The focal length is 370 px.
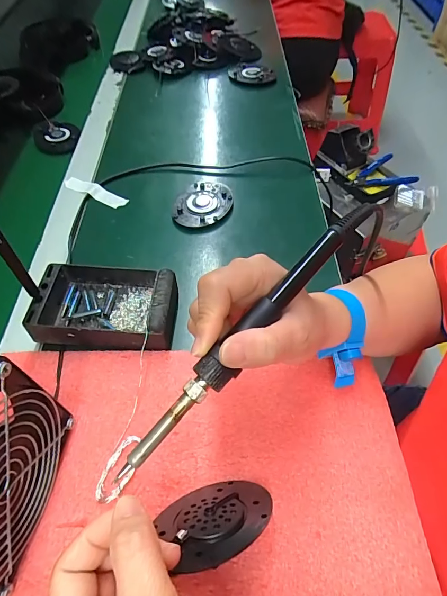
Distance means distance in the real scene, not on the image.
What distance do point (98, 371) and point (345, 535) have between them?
22.7cm

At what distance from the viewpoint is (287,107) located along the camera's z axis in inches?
24.06

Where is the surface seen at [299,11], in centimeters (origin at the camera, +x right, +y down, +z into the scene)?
(22.2, -83.4, 106.9)

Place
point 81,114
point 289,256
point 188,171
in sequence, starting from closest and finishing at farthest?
point 289,256, point 188,171, point 81,114

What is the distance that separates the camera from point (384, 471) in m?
0.27

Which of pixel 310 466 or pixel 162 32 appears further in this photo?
pixel 162 32

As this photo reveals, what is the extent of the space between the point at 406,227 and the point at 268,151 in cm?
30.9

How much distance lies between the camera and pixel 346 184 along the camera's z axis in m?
0.63

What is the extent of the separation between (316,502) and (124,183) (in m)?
0.42

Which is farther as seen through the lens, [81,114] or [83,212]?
[81,114]

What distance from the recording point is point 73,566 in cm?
16.7

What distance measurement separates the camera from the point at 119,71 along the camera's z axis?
2.198ft

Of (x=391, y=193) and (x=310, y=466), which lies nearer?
(x=310, y=466)

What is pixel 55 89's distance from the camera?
23.91 inches

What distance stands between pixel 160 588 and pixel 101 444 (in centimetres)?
16.1

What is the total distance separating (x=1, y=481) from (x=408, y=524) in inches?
10.39

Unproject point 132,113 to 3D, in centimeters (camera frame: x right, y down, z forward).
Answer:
(-14.4, -29.1, 57.8)

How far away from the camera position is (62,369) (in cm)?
32.5

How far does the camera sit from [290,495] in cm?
26.4

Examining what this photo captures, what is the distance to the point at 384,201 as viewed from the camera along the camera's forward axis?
635 millimetres

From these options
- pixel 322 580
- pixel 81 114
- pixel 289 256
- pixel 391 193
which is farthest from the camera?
pixel 81 114

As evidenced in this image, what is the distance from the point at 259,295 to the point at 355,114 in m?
2.13

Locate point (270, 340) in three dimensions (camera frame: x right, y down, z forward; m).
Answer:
(0.024, 0.021, 0.184)
